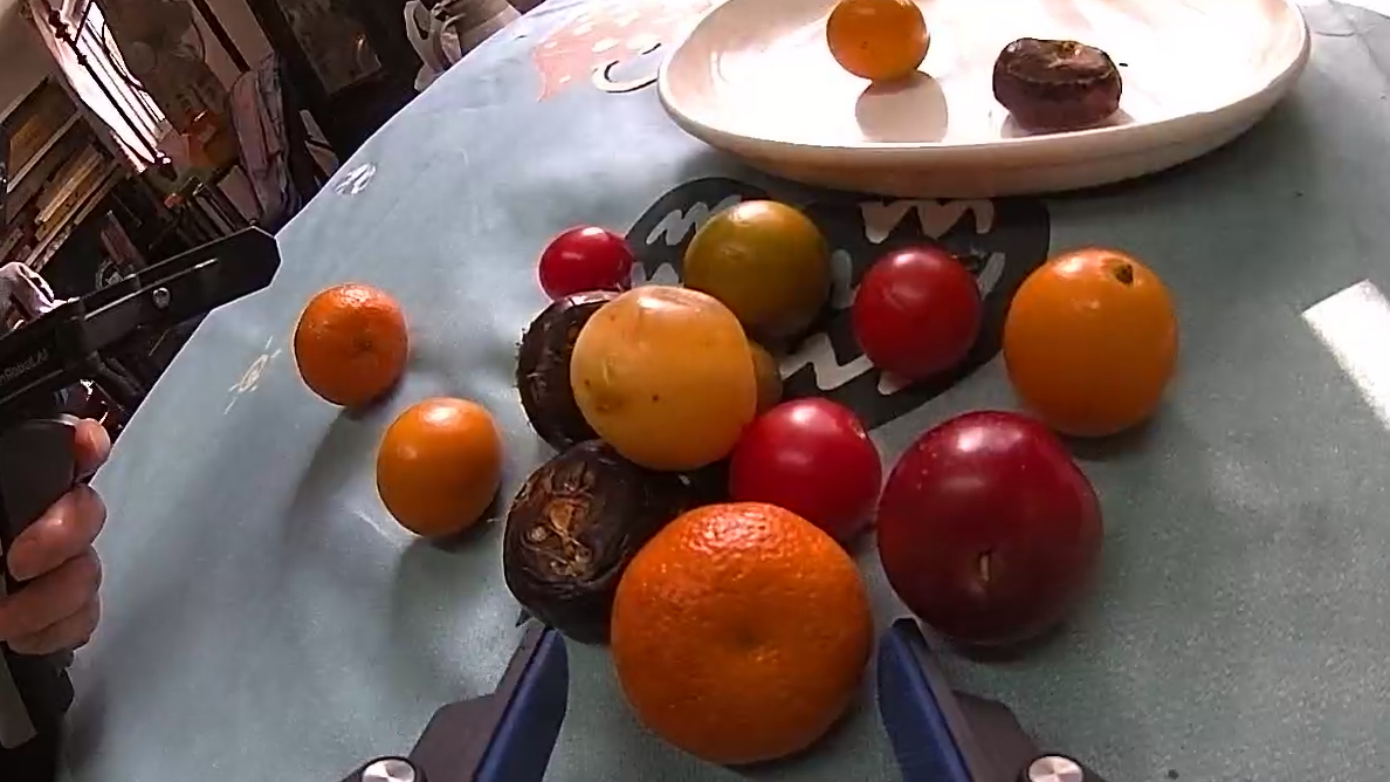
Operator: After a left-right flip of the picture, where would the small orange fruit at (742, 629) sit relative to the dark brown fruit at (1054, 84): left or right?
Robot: right
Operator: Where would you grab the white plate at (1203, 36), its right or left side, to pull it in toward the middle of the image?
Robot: left
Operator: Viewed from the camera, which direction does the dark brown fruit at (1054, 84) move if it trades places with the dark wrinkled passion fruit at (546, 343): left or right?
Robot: left
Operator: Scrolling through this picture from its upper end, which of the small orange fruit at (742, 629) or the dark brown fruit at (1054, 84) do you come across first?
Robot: the dark brown fruit
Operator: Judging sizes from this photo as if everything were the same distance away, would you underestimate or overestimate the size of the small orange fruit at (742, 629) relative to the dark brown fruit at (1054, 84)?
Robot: overestimate
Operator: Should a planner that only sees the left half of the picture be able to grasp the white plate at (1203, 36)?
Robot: no
